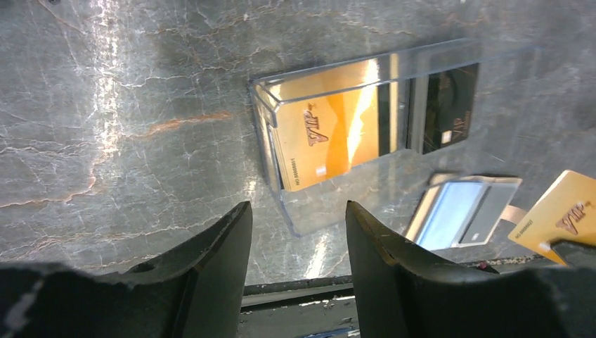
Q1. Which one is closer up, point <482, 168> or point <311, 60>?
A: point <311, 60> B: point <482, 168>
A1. A

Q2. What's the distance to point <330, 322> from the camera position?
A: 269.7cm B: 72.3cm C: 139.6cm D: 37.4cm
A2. D

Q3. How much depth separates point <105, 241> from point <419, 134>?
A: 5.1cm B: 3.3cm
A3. A

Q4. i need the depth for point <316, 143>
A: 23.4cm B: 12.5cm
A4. A

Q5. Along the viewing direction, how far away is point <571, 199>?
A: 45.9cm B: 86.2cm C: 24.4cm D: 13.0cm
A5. C

